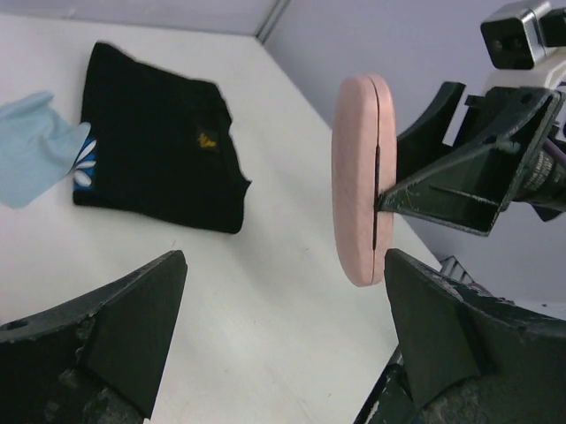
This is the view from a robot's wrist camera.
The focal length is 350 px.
what's the side-to-side gap from the fingers to the light blue cloth at pixel (40, 145)
Measure in centimeters.
27.2 cm left

Align with the black cloth at pixel (164, 155): left or right?
left

Relative to the gripper, how far over to the left or right is the pink case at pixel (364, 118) in centimeters?
5.0 cm right

The light blue cloth at pixel (40, 145): still ahead of the fingertips after they advance 10 cm in the direction they face? Reply YES or NO.
YES

Depth of the black cloth at pixel (164, 155) from the viewer in centimeters?
45.4 cm

